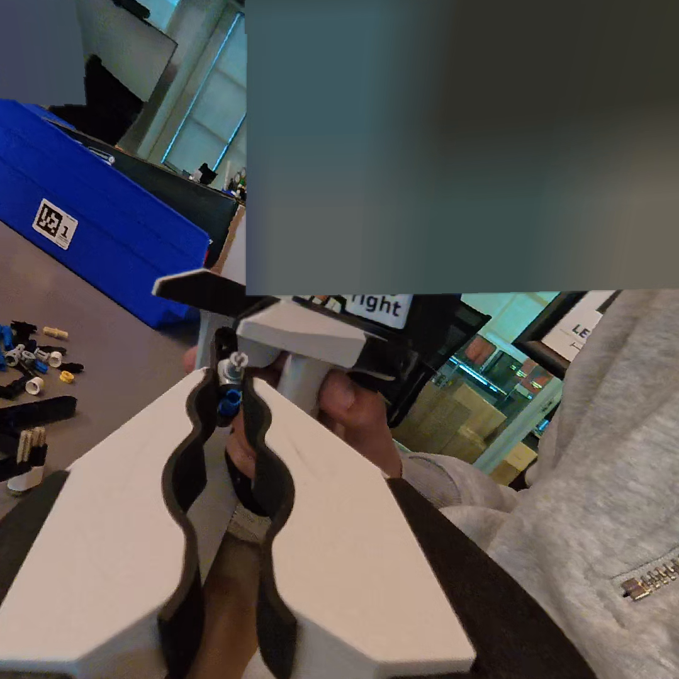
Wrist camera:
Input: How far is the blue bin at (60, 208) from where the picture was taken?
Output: It's roughly 45.5 cm from the lens.
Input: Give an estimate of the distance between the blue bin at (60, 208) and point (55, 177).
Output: I'd say 2.6 cm.
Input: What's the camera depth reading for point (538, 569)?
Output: Approximately 23.6 cm.
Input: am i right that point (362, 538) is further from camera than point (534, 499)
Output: no
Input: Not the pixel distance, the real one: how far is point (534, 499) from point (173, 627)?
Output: They're about 25.1 cm apart.
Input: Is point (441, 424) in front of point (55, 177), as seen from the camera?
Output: no
